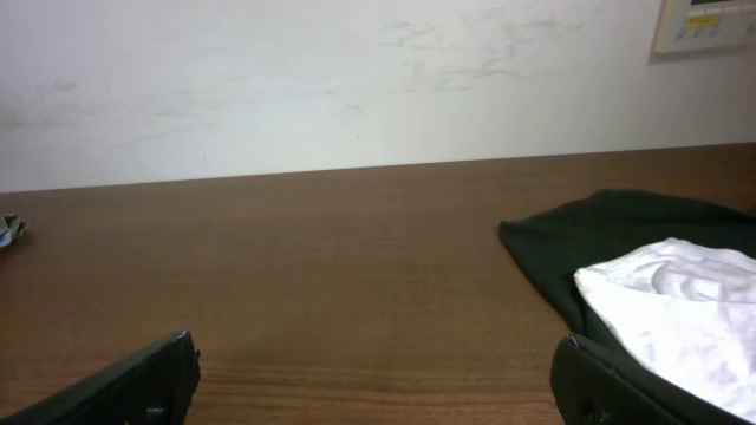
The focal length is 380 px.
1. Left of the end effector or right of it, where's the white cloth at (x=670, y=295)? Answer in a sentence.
The white cloth at (x=670, y=295) is positioned to the gripper's right.
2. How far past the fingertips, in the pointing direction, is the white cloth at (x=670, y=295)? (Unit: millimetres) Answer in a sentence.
Moving straight along its axis, the tool tip reaches the level of the white cloth at (x=670, y=295) after 178mm.
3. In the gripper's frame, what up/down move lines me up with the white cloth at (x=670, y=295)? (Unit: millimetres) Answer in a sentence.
In the tool frame, the vertical correction needed to align with the white cloth at (x=670, y=295) is 117mm down.
